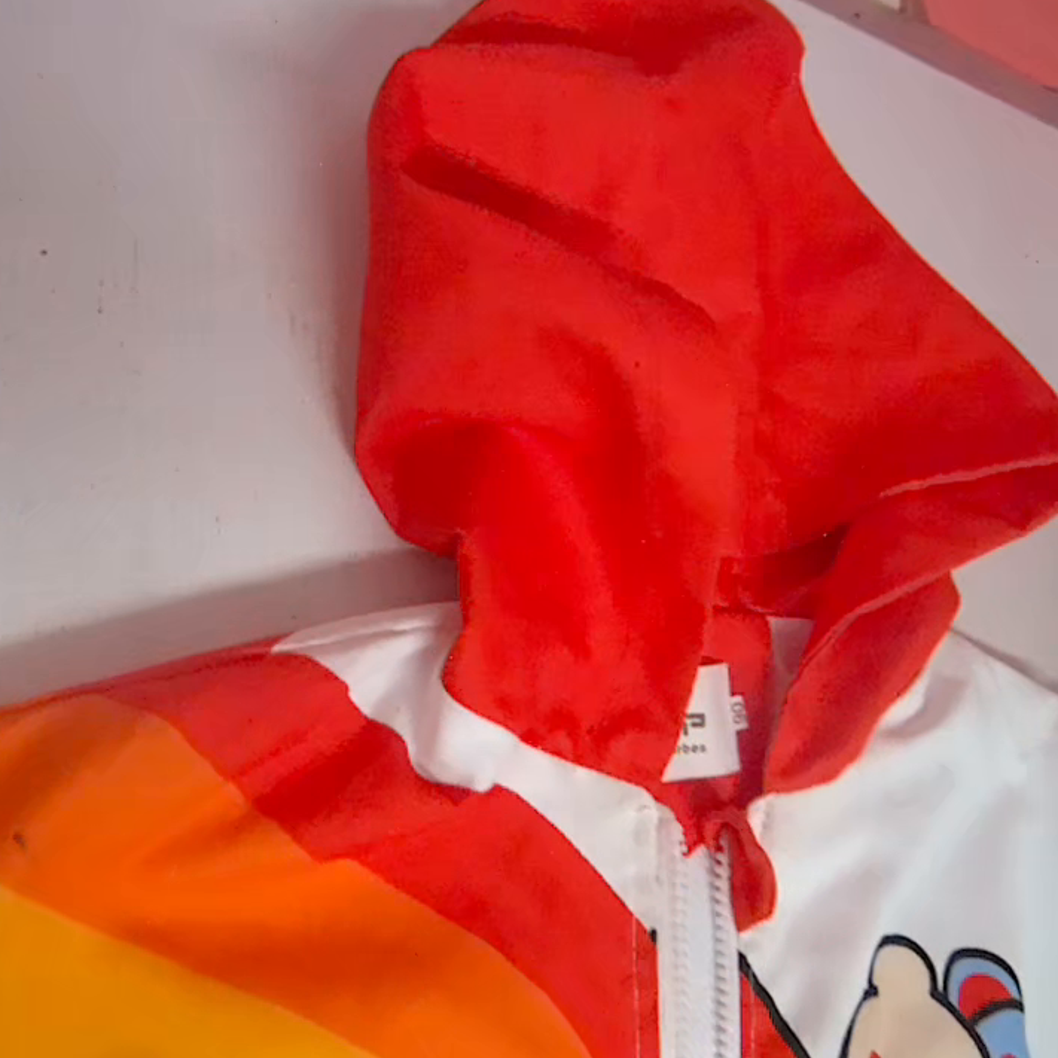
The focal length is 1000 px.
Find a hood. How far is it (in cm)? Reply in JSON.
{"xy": [689, 405], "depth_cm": 23.8}
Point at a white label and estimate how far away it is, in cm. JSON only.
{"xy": [709, 753], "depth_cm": 29.4}
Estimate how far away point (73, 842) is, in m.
0.202
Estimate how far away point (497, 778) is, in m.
0.255
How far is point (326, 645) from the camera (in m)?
0.238
